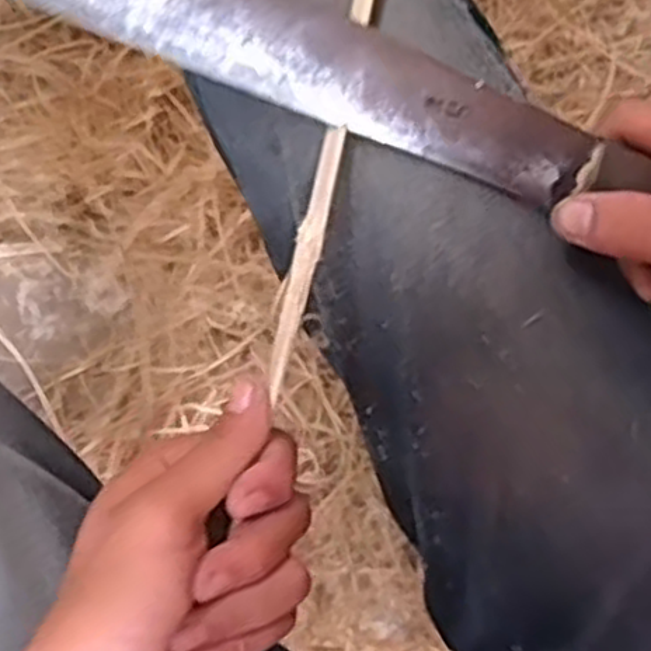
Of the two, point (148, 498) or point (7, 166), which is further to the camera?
point (7, 166)

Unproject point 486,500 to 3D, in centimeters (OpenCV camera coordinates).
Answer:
(6.8, 7.4, 40.8)

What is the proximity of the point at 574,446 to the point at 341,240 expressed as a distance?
0.405ft

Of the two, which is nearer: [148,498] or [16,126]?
[148,498]

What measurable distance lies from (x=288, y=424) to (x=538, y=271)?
422 millimetres

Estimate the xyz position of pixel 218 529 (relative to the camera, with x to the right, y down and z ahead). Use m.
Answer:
(-0.039, 0.075, 0.354)

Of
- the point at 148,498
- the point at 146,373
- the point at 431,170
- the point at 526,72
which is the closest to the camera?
the point at 148,498

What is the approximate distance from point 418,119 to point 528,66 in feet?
1.957

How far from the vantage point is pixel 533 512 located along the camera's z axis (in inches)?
15.58

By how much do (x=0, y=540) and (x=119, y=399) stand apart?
43.6 cm

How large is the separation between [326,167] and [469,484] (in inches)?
5.86

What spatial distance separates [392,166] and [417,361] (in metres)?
0.081

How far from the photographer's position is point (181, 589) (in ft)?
1.071

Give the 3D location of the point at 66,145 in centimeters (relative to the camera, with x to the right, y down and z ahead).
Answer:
(-21.9, -15.3, 81.4)

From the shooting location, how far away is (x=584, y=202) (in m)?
0.346

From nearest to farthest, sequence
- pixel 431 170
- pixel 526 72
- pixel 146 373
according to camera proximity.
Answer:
1. pixel 431 170
2. pixel 146 373
3. pixel 526 72

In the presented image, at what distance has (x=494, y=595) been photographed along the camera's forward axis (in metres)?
0.430

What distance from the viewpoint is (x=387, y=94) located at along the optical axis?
1.160 ft

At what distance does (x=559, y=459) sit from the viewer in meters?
0.381

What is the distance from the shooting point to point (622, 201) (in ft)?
1.119

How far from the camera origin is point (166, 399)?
794 millimetres

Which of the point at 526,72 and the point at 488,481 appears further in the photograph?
the point at 526,72

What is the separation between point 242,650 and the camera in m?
0.352
